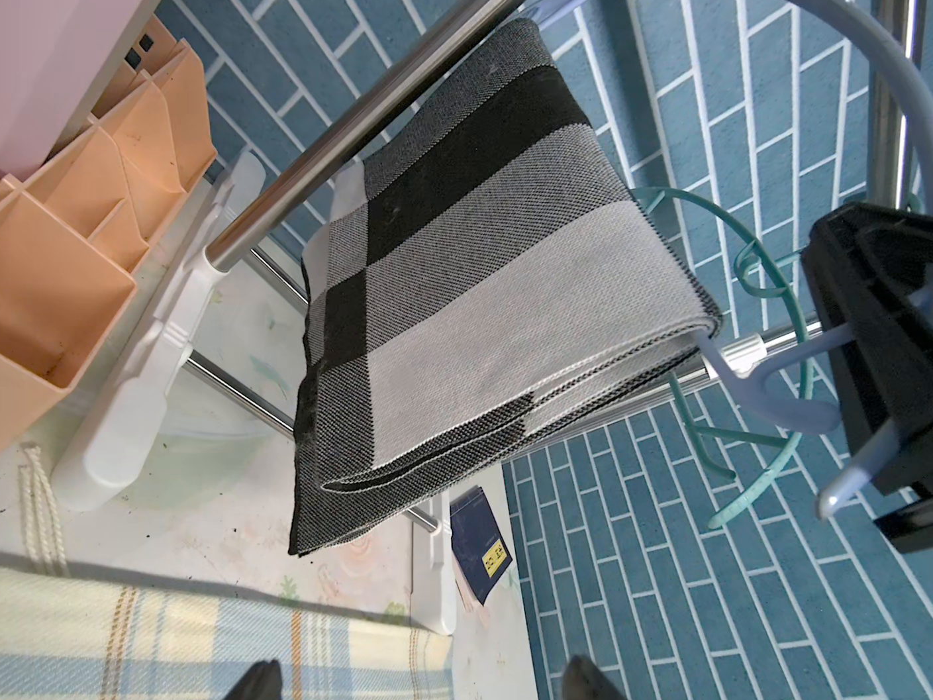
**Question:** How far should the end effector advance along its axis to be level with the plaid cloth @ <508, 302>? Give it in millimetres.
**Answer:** 155

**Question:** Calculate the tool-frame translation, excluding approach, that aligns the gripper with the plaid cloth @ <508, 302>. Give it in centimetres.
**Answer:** right 4.3, up 3.4

